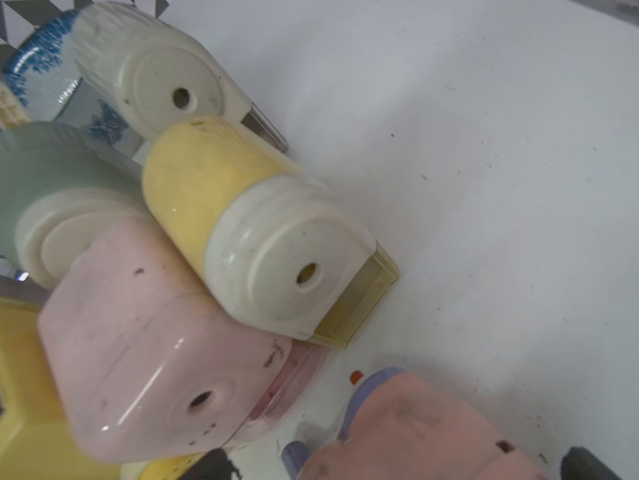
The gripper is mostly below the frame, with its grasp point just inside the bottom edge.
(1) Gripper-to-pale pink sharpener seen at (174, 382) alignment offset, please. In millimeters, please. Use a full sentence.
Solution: The offset is 57 millimeters to the left and 22 millimeters up.
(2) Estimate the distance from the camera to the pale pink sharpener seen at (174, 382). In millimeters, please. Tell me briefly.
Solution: It's roughly 90 millimeters from the lens.
